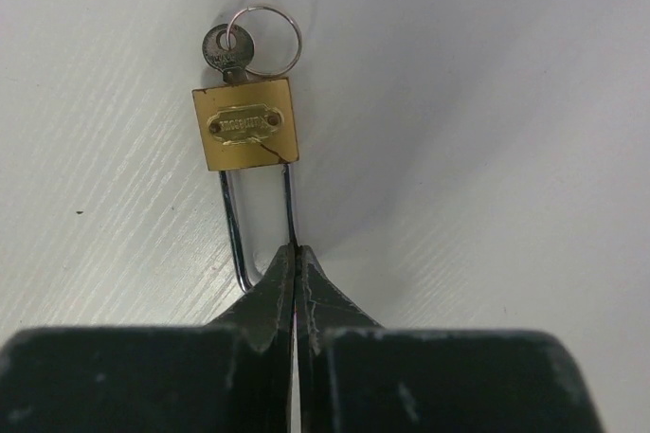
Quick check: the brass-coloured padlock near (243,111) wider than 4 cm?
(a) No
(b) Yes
(a)
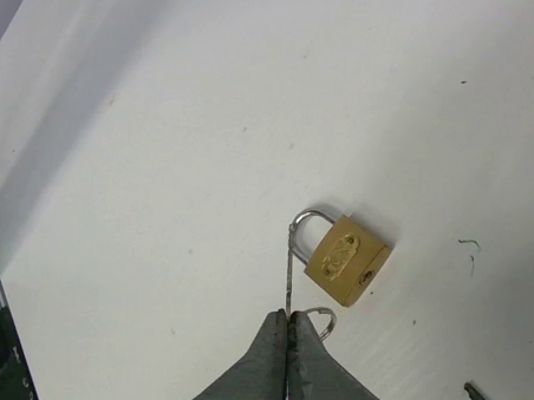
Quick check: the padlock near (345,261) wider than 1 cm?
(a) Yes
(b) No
(a)
